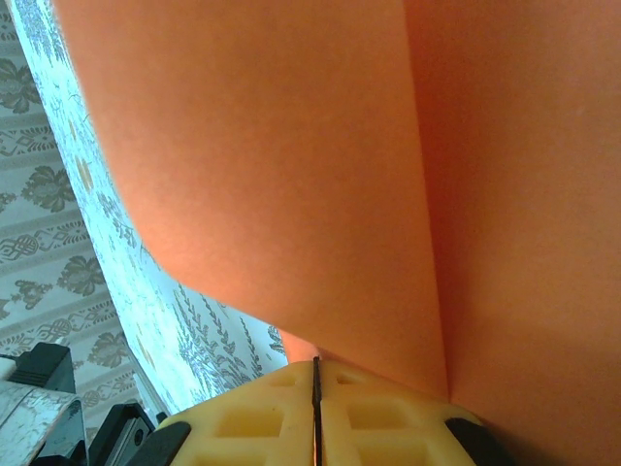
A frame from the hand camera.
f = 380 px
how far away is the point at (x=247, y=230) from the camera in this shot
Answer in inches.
Roughly 3.0 in from the viewpoint.
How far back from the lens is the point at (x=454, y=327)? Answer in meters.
The camera is 0.062 m from the point at (x=454, y=327).
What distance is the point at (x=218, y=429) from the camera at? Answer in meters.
Approximately 0.061 m.
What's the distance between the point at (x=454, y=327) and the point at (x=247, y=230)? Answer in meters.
Somewhere around 0.042 m.
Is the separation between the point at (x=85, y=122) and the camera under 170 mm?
Nope.
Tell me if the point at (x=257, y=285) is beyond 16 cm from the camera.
Nope.
